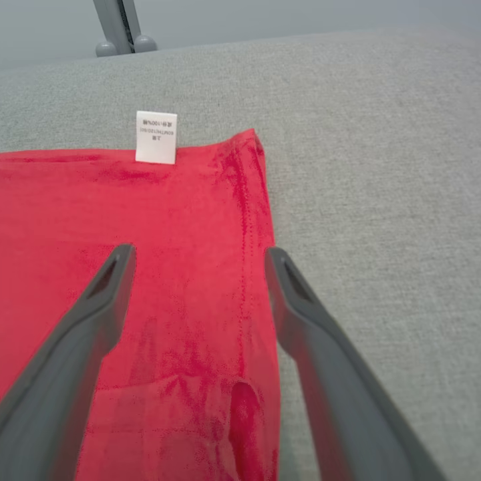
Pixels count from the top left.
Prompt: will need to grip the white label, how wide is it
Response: 1.0 inches

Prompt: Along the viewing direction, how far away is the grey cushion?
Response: 7.7 inches

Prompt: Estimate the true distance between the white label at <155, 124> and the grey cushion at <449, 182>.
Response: 7.2 inches

